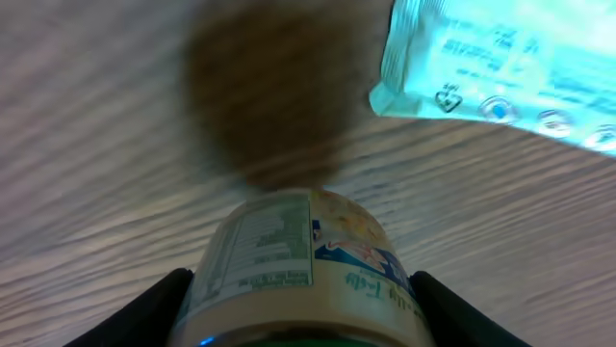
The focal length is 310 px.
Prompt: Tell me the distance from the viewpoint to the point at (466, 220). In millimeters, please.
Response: The point at (466, 220) has a depth from the camera of 166 mm.

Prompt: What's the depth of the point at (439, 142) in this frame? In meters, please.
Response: The point at (439, 142) sits 0.142 m from the camera.

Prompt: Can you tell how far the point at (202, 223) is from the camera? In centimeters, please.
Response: The distance from the camera to the point at (202, 223) is 15.4 cm.

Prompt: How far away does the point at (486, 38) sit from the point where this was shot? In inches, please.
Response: The z-distance from the camera to the point at (486, 38) is 4.2 in.

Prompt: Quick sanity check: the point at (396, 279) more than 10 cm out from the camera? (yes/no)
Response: No

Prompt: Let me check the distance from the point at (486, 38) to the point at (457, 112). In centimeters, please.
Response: The real-world distance between the point at (486, 38) and the point at (457, 112) is approximately 2.7 cm.

